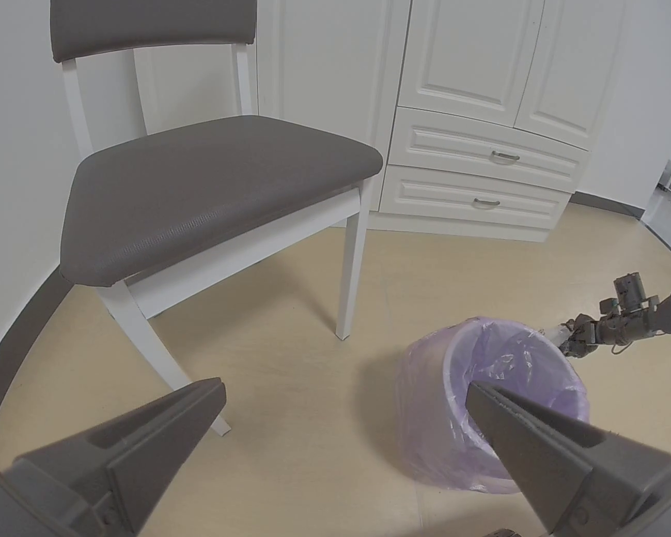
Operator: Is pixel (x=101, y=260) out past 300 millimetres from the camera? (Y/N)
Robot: N
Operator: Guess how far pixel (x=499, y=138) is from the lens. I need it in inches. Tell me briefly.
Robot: Pixel (x=499, y=138) sits 28.1 inches from the camera.
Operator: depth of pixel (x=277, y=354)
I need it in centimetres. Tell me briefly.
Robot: Pixel (x=277, y=354) sits 59.0 centimetres from the camera.
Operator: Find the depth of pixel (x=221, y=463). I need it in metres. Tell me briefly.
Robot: From where the picture was taken, pixel (x=221, y=463) is about 0.404 metres away.
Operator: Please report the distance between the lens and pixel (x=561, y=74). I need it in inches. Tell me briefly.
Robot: Pixel (x=561, y=74) is at a depth of 21.6 inches.
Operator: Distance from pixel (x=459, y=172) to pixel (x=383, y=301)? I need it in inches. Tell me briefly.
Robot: The vector from pixel (x=383, y=301) to pixel (x=459, y=172) has a length of 19.7 inches.
